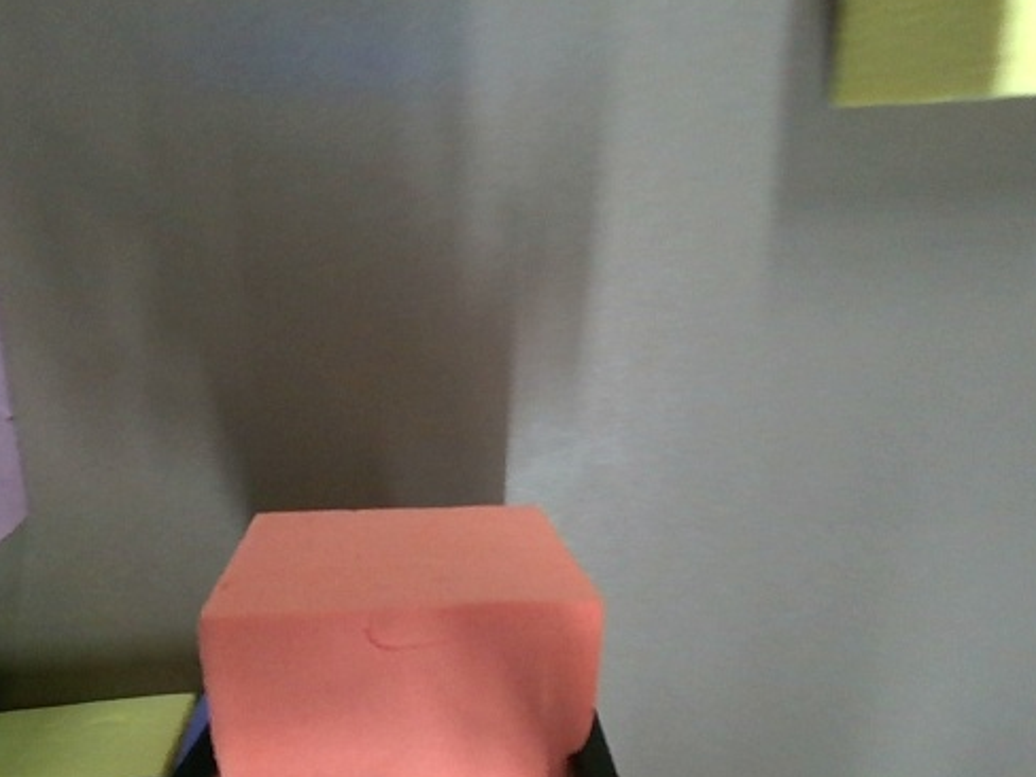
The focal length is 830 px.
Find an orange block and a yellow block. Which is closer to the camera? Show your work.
Orange block: at (400, 659), depth ~ 12.3 cm
Yellow block: at (26, 767), depth ~ 21.5 cm
Compare the depths: 12.3 < 21.5
Closer: orange block
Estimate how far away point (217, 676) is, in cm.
12.0
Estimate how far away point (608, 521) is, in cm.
21.8
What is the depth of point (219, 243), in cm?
18.9
